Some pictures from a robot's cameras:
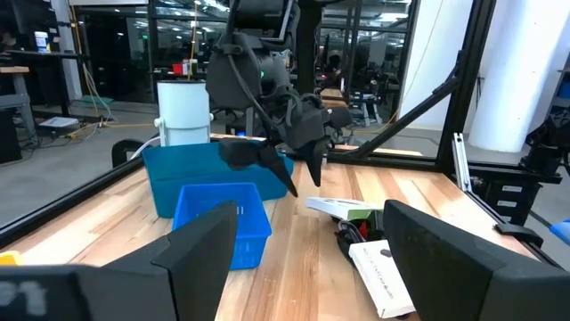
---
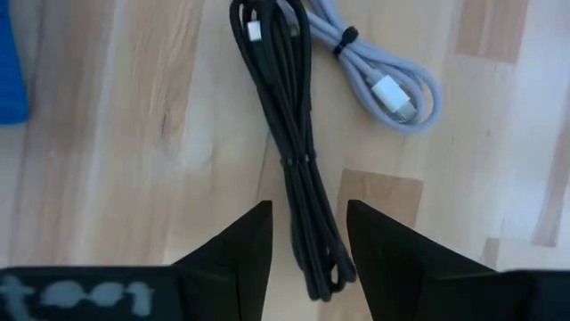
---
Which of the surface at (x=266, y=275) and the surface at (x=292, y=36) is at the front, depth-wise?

surface at (x=266, y=275)

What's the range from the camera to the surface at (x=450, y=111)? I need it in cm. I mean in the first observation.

70.2

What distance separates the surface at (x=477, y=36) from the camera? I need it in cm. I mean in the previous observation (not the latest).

62.2

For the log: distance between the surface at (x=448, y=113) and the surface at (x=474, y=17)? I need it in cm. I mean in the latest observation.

5.6

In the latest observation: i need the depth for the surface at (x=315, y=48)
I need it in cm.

15.5

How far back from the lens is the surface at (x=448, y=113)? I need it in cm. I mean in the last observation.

16.2

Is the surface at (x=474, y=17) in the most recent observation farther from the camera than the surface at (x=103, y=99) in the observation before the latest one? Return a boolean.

false

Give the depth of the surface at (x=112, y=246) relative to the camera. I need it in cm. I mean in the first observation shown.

38.3

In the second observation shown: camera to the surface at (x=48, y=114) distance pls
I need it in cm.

14.5

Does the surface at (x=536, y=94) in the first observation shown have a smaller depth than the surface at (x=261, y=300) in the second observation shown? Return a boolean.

false

